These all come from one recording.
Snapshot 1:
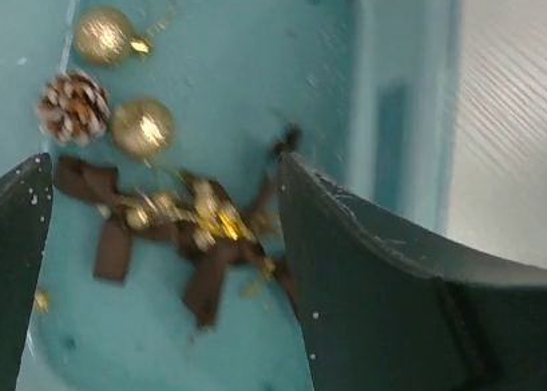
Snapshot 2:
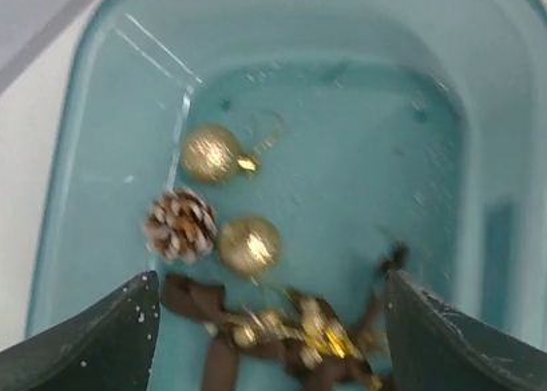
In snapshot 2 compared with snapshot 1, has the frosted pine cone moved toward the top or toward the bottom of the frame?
Toward the bottom.

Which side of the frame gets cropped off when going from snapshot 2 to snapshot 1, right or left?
Left.

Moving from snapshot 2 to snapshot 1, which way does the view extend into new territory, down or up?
Down.

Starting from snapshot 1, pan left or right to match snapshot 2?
Left.

